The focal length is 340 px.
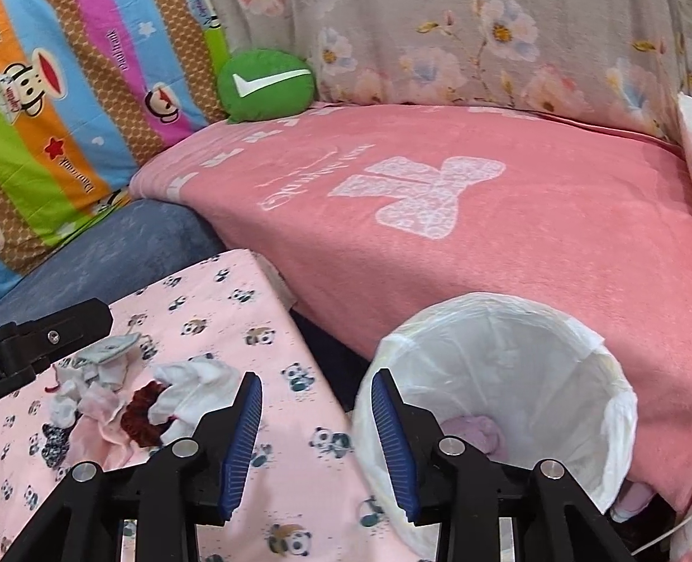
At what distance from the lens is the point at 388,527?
205 mm

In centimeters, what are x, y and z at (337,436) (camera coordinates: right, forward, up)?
(-0.6, 27.2, -13.1)

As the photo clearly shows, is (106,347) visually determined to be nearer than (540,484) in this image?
No

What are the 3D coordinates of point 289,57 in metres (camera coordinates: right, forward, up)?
(-0.189, 1.068, 0.826)

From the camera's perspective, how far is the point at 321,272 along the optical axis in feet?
1.690

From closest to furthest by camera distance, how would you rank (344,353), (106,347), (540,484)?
1. (540,484)
2. (106,347)
3. (344,353)

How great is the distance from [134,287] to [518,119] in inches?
38.94

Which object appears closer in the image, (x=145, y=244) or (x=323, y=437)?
(x=323, y=437)

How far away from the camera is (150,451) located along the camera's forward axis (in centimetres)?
27.4

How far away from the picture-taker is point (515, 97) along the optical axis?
2.450 ft

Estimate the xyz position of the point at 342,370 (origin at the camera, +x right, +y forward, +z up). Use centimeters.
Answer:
(-0.6, 60.6, -15.9)

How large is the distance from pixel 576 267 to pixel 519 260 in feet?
0.233

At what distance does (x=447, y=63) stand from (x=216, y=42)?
2.663ft

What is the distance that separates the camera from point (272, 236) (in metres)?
0.554

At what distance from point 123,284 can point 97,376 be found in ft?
1.284

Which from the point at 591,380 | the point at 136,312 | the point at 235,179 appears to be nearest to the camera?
the point at 591,380

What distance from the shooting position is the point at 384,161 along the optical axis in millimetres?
608

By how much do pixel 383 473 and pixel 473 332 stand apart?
7.24 inches

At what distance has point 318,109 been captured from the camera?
3.583 feet

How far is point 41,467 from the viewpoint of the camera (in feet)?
0.818

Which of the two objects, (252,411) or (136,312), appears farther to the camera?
(136,312)

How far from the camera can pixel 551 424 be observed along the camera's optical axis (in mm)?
331

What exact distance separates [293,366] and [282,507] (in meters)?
0.144
